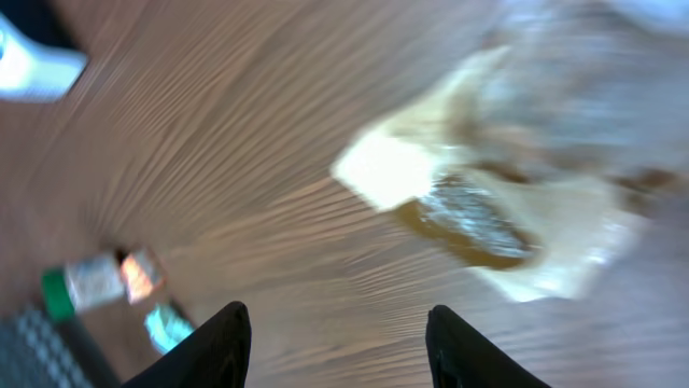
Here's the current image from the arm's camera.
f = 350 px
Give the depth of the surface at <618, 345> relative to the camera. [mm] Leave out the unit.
230
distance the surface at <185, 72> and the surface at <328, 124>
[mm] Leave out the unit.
156
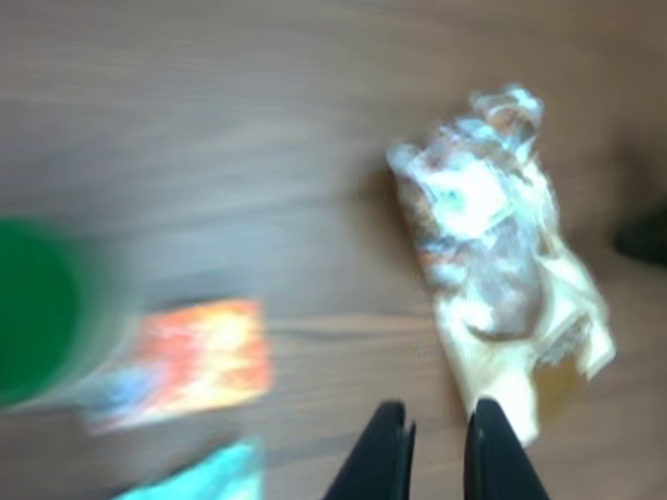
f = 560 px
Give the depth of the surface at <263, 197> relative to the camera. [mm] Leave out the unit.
339
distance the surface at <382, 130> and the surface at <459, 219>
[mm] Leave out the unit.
81
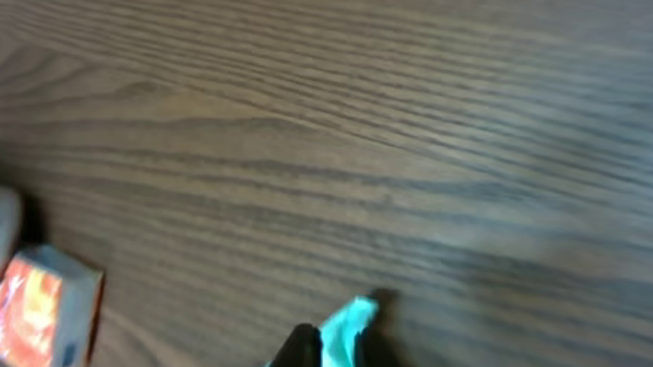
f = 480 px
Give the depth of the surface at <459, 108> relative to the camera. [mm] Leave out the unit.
178
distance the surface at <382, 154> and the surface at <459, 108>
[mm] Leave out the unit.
35
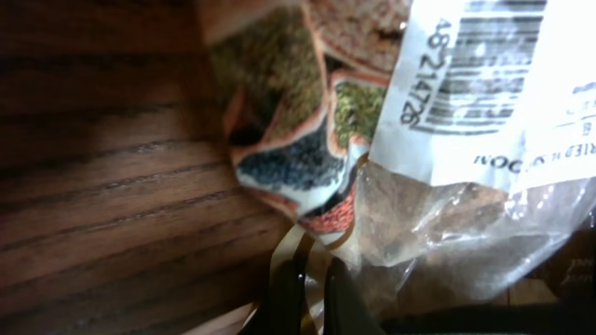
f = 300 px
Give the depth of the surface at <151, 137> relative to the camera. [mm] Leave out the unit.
57
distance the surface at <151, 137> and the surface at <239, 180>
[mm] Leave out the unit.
22
